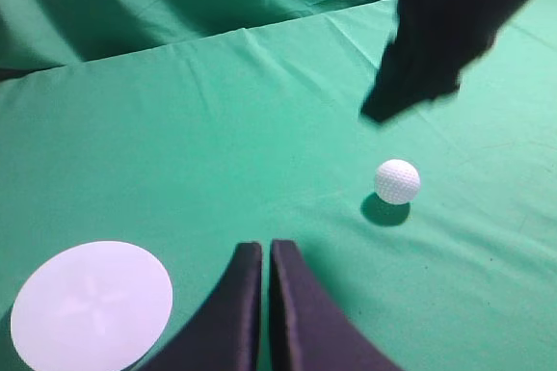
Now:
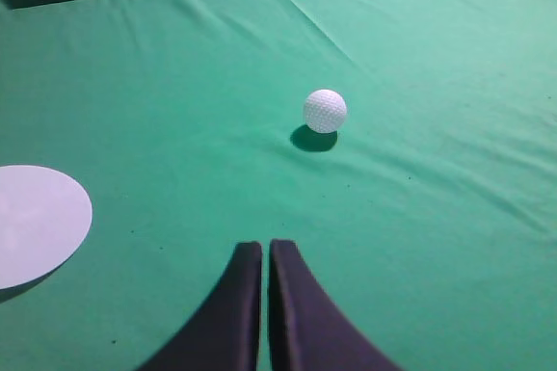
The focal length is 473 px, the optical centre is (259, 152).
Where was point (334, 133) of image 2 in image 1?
[407, 204]
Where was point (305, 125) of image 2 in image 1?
[375, 194]
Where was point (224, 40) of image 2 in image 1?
[288, 93]
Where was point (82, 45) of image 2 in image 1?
[152, 102]
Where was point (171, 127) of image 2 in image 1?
[241, 195]
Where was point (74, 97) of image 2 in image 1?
[148, 161]
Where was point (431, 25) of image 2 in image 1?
[504, 71]
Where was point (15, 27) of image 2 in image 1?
[89, 82]
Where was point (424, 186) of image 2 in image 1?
[507, 270]
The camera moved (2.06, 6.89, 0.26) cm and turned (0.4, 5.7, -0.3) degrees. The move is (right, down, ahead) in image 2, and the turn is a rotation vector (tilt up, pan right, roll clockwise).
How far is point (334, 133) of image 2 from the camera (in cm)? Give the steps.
Match in image 1: (407, 204)
Lens distortion: small
Corrected for the turn = (407, 204) rotated by (-0.4, -5.7, 0.3) degrees = (357, 207)
Disparity in y = 207 - 133 = 74 px
Pixels from centre = 207 - 152 = 55 px
Depth = (focal length * move down - pixels from centre * move ahead) / disparity = (473 * 6.89 - 55 * 0.26) / 74 = (3258.97 - 14.3) / 74 = 3244.67 / 74 = 43.8 cm
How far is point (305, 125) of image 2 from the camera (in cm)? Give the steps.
Match in image 1: (375, 194)
Lens distortion: small
Corrected for the turn = (375, 194) rotated by (-0.4, -5.7, 0.3) degrees = (326, 197)
Disparity in y = 197 - 125 = 72 px
Pixels from centre = 197 - 152 = 45 px
Depth = (focal length * move down - pixels from centre * move ahead) / disparity = (473 * 6.89 - 45 * 0.26) / 72 = (3258.97 - 11.7) / 72 = 3247.27 / 72 = 45.1 cm
